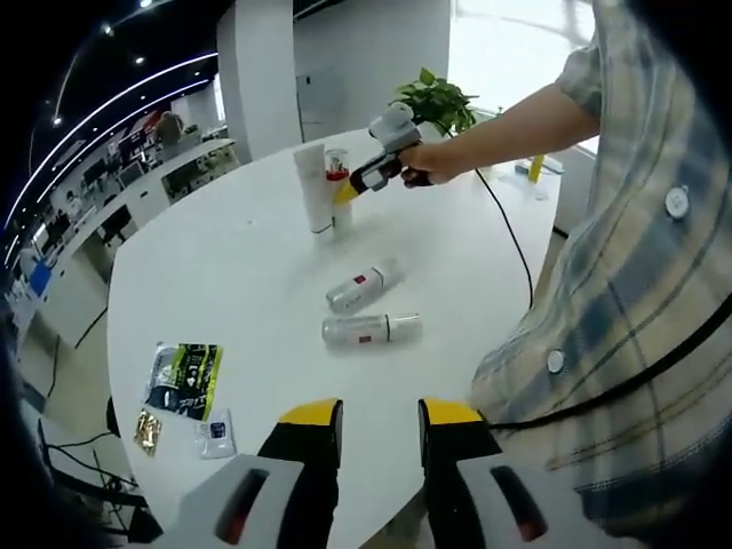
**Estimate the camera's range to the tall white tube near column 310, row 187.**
~351 mm

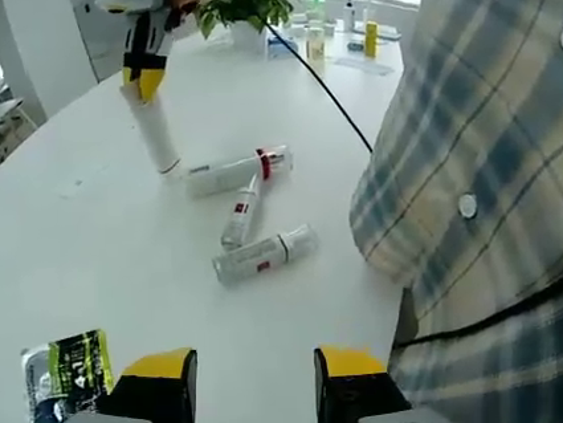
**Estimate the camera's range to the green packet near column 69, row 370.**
~218 mm

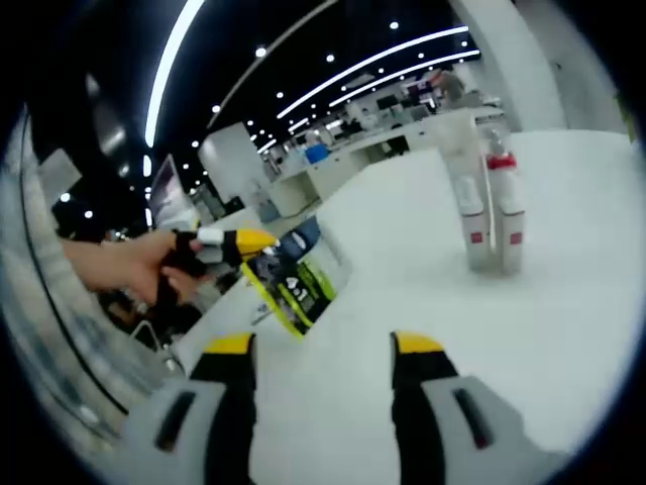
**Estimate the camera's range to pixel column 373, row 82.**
~4319 mm

